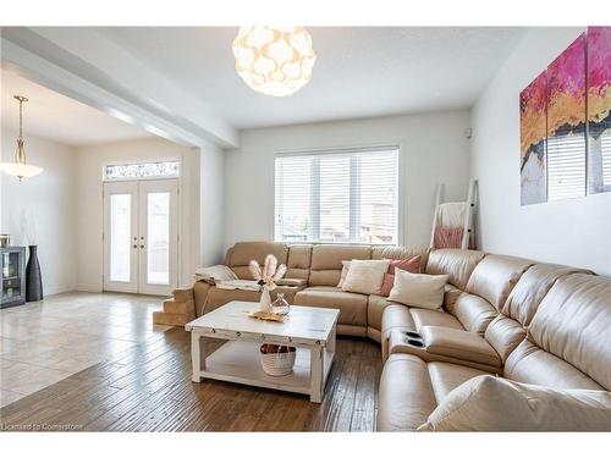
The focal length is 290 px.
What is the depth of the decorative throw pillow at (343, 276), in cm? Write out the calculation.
Edges: (346, 260), (341, 288)
Physical size ≈ 35.3 cm
Size in the image = √((346 − 341)² + (288 − 260)²) = 28 px
Depth = focal length × physical size / size in the image = 290 × 35.3 / 28 = 365.6 cm
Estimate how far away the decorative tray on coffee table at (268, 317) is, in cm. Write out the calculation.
Edges: (248, 314), (287, 318)
Physical size ≈ 30.4 cm
Size in the image = √((287 − 248)² + (318 − 314)²) = 39 px
Depth = focal length × physical size / size in the image = 290 × 30.4 / 39 = 226.1 cm
